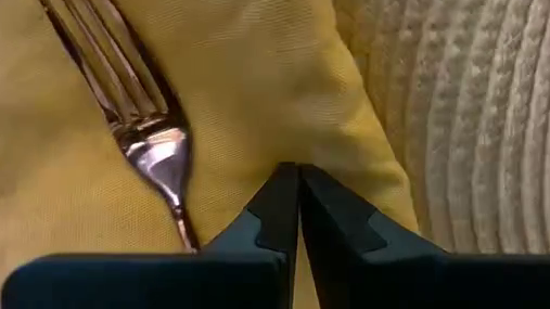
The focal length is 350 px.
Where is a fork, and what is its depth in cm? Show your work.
Location: (148, 125)
Endpoints: (106, 117), (167, 83)
Size in pixels = √((167 − 106)² + (117 − 83)²) = 70 px
Real size ≈ 2.2 cm
Distance from the camera = focal length × real size ÷ size in pixels = 350 × 2.2 ÷ 70 = 11.0 cm
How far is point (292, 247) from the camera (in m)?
0.064
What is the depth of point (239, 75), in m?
0.099
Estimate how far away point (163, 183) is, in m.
0.107
